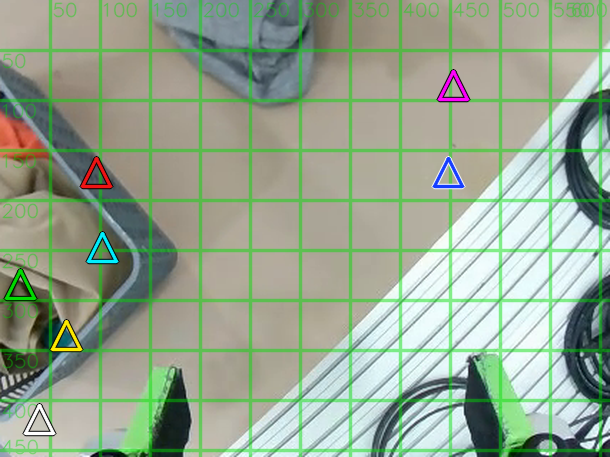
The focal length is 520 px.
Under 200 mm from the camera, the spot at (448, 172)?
no
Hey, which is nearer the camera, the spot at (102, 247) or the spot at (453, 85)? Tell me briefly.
The spot at (102, 247) is in front.
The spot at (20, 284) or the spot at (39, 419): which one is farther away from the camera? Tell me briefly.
The spot at (39, 419) is the more distant one.
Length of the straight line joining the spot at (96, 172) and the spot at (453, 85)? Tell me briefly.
Best guess: 349 mm.
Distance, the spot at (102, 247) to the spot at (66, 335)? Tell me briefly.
approx 127 mm
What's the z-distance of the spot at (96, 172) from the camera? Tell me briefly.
Depth: 453 mm.
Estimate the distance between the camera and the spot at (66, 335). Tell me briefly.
That's 450 mm.
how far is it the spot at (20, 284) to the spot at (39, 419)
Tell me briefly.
~213 mm
